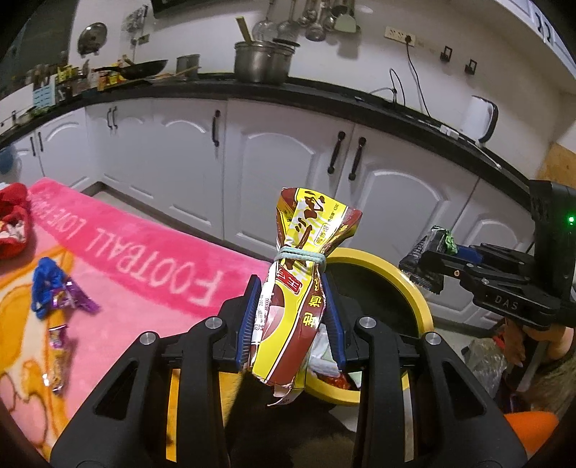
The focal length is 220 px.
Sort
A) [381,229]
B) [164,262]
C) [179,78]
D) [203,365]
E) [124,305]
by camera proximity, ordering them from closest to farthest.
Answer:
1. [203,365]
2. [124,305]
3. [164,262]
4. [381,229]
5. [179,78]

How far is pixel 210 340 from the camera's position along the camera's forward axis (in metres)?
0.069

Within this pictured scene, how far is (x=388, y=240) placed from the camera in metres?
0.663

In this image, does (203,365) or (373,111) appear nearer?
(203,365)

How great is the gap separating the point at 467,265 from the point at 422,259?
44 mm

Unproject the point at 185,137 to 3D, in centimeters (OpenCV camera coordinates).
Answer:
(-38.2, -34.4, 71.9)

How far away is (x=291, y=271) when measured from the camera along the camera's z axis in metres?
0.110

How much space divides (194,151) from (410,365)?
0.857m

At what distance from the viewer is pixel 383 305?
0.392 metres

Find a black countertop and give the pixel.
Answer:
[324,94]

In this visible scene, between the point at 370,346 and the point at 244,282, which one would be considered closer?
the point at 370,346

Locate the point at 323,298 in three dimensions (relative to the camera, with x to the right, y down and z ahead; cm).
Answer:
(1.7, 3.4, 10.3)

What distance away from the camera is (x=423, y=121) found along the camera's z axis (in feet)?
2.402

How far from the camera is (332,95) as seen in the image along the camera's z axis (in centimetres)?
60.3

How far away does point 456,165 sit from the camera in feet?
1.482

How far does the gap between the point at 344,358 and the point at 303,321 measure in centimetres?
3.2

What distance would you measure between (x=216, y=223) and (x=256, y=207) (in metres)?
0.239

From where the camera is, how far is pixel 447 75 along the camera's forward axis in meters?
0.650
